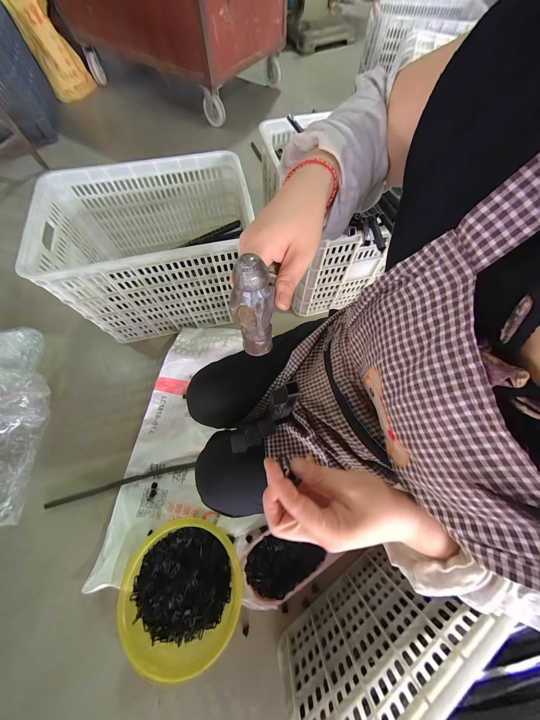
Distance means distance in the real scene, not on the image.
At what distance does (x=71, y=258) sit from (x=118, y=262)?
34.3cm

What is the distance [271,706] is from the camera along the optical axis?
553 millimetres

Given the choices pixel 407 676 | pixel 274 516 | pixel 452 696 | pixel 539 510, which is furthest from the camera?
pixel 407 676

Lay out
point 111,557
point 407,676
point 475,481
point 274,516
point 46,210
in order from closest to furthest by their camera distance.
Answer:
1. point 475,481
2. point 274,516
3. point 407,676
4. point 111,557
5. point 46,210

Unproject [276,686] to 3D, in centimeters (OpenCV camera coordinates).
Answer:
(1.8, 82.4, 57.6)

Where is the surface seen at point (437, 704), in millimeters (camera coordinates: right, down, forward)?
(224, 462, 306)

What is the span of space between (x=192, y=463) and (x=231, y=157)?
103.7cm

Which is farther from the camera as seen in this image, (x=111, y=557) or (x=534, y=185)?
(x=111, y=557)

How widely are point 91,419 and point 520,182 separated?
1.099 meters

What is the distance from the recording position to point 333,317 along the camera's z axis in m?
0.414

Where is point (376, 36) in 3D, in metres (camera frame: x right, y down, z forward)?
(0.680, -2.068, 1.460)

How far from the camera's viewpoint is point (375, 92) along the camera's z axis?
23.8 centimetres

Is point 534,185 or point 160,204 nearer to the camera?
point 534,185

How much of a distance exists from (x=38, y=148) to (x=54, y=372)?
147.1cm

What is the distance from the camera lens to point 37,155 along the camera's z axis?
1348 mm

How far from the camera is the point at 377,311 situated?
0.214m

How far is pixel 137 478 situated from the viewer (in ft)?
2.429

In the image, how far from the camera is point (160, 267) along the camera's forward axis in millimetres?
637

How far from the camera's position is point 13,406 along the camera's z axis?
2.409 ft

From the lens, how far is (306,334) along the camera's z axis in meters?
0.475

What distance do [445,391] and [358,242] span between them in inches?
25.10

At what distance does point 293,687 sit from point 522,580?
2.090 ft
